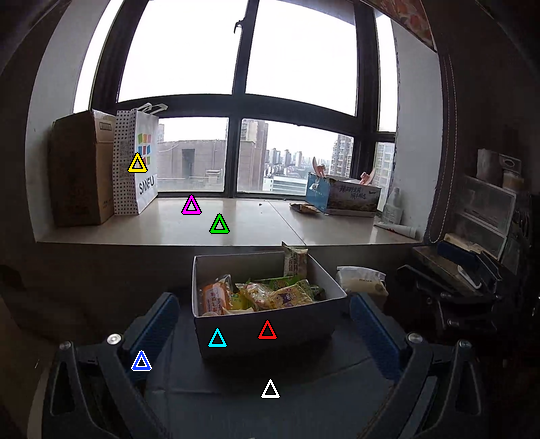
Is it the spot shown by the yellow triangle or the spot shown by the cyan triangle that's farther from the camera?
the spot shown by the yellow triangle

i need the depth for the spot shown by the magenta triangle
The spot shown by the magenta triangle sits about 33.3 in away.

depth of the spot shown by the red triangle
Looks like 13.4 in.

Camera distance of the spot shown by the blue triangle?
It's about 2.6 in away.

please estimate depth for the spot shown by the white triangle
11.4 in from the camera.

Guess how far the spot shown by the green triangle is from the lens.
26.1 in.

